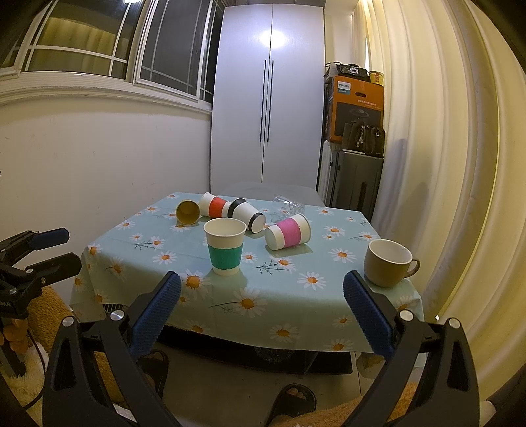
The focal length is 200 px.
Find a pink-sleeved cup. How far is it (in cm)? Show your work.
Position in the image: (288, 232)
Edge pixels: (266, 244), (309, 224)
Apparent size = sqrt((309 - 266)**2 + (244 - 224)**2) = 47 px
Actual size ~ 10.9 cm
Distance = focal length * actual size / apparent size = 200 * 10.9 / 47 = 46.4 cm
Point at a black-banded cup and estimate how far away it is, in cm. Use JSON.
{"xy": [248, 213], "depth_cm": 52.3}
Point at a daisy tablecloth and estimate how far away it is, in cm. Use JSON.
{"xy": [263, 296], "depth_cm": 32.7}
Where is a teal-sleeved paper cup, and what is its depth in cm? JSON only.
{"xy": [225, 246], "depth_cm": 33.0}
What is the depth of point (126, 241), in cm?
43.6
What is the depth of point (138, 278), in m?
0.36
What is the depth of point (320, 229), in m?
0.58
